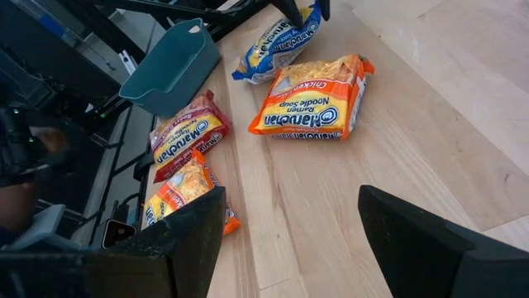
<question>To the gripper's fingertips, which is closer: the orange-yellow packet seen at [192, 182] or the blue-and-yellow noodle packet seen at [282, 42]?
a: the orange-yellow packet b: the blue-and-yellow noodle packet</question>
<answer>a</answer>
<question>Horizontal direction for moving the crinkly orange plastic noodle packet seen at [311, 104] to the orange-yellow packet seen at [192, 182]? (left/right)
a: left b: right</question>
<answer>a</answer>
<question>Down or up in the picture: which way must the crinkly orange plastic noodle packet seen at [311, 104] go to end up at the orange-yellow packet seen at [192, 182]?
a: up b: down</question>
<answer>b</answer>
<question>Moving the gripper 0.3 m ahead, are its fingertips carried past the crinkly orange plastic noodle packet seen at [311, 104]?
a: Yes b: No</question>
<answer>a</answer>
